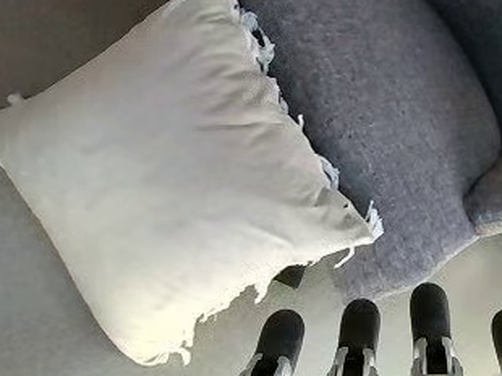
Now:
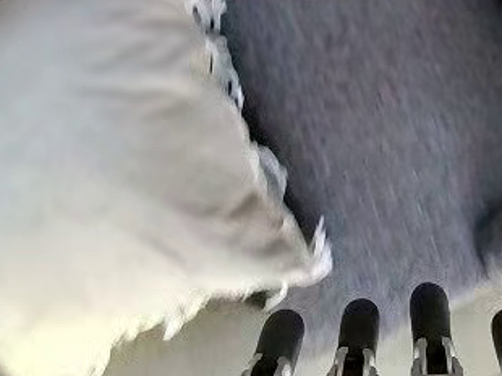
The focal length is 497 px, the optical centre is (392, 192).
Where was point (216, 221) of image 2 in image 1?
[309, 208]
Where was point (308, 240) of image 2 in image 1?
[364, 216]
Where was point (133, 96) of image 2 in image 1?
[238, 129]
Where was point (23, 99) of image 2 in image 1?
[152, 138]
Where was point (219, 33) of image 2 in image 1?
[269, 74]
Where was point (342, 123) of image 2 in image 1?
[372, 133]
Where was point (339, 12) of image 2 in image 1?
[353, 51]
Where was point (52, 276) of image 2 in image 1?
[186, 264]
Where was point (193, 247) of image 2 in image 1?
[296, 228]
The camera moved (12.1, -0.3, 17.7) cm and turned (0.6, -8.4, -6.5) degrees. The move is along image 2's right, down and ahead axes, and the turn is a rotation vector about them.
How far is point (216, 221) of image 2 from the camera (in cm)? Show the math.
Same point in image 1: (309, 208)
Lens distortion: small
Corrected for the turn = (309, 208) rotated by (-0.6, 8.4, 6.5) degrees = (381, 208)
Shift in x = 381 - 216 = 165 px
Pixels from centre = 381 - 392 = -11 px
Depth = (focal length * move right - pixels from centre * move ahead) / shift = (497 * 12.1 - (-11) * 17.7) / 165 = (6013.7 - (-194.7)) / 165 = 6208.4 / 165 = 37.6 cm
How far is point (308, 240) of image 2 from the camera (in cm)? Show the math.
Same point in image 1: (364, 216)
Lens distortion: small
Corrected for the turn = (364, 216) rotated by (-0.6, 8.4, 6.5) degrees = (434, 222)
Shift in x = 434 - 308 = 126 px
Pixels from centre = 434 - 392 = 42 px
Depth = (focal length * move right - pixels from centre * move ahead) / shift = (497 * 12.1 - 42 * 17.7) / 126 = (6013.7 - 743.4) / 126 = 5270.3 / 126 = 41.8 cm
